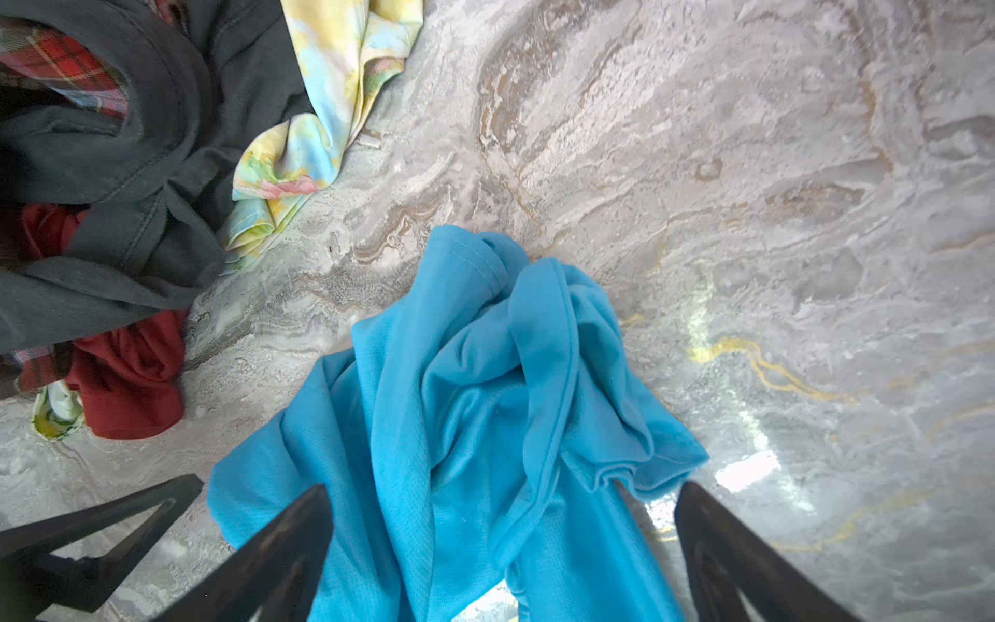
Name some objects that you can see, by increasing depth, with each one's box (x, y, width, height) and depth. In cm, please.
blue cloth: [208, 227, 499, 395], 16.3 cm
yellow tie-dye cloth: [218, 0, 205, 274], 24.3 cm
black denim garment: [0, 0, 312, 352], 25.3 cm
dark red cloth: [22, 204, 165, 235], 28.2 cm

